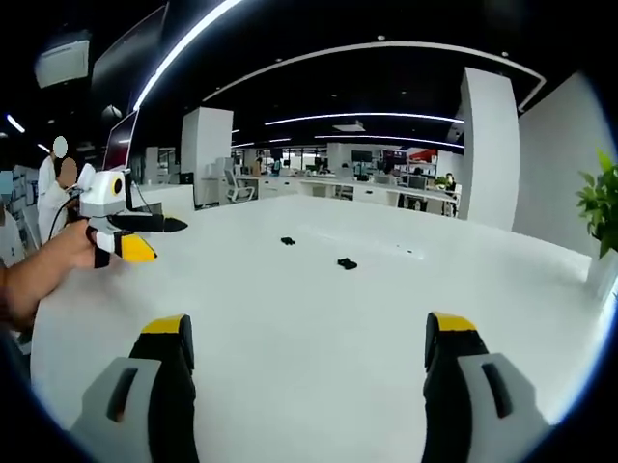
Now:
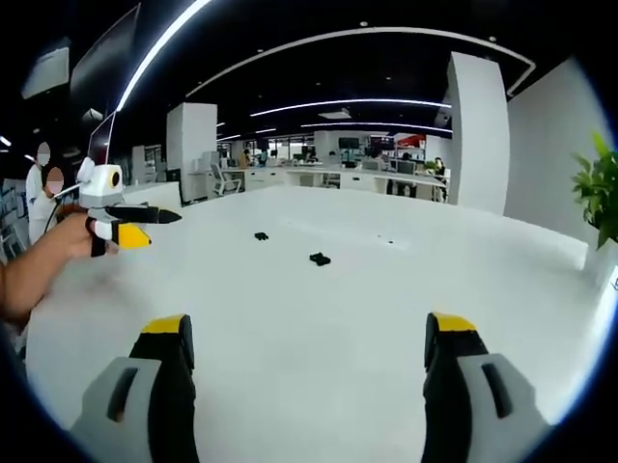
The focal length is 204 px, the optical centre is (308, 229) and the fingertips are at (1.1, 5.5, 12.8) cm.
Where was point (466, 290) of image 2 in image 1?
[475, 296]
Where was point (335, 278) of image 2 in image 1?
[354, 284]
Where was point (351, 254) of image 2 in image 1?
[373, 261]
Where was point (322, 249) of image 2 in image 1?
[348, 256]
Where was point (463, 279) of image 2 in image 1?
[472, 286]
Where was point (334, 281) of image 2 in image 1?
[352, 287]
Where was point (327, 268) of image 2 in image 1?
[350, 274]
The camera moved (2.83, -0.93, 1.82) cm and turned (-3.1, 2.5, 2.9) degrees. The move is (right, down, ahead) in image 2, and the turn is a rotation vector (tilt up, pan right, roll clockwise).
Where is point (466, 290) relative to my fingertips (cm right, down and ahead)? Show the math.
Match in image 1: (475, 296)
Lens distortion: too large to triangulate
Depth ≈ 20.1 cm
Right of the camera ≈ 21.2 cm
Down from the camera ≈ 8.1 cm
From the fingertips = (right, down, depth) - fingertips = (21.2, 8.1, 20.1) - (1.1, 5.5, 12.8) = (20.1, 2.6, 7.3) cm
Between the fingers? no
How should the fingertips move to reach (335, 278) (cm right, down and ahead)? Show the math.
Match in image 1: (354, 284)
Lens distortion: too large to triangulate
Depth ≈ 25.6 cm
Right of the camera = (x - centre x) · depth / focal length = (335 - 308) · 25.6 / 204 = 3.4 cm
Down from the camera = (y - centre y) · depth / focal length = (278 - 229) · 25.6 / 204 = 6.1 cm
From the fingertips = (right, down, depth) - fingertips = (3.4, 6.1, 25.6) - (1.1, 5.5, 12.8) = (2.3, 0.6, 12.8) cm
Between the fingers? no
